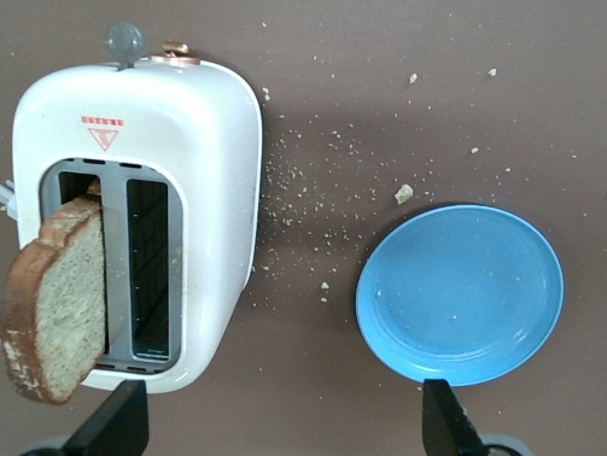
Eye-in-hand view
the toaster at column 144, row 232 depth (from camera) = 0.311 meters
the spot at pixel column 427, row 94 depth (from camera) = 0.404 meters
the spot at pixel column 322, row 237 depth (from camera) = 0.459 meters
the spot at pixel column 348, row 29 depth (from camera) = 0.388 meters
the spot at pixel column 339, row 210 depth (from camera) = 0.448 meters
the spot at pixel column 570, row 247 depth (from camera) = 0.449 meters
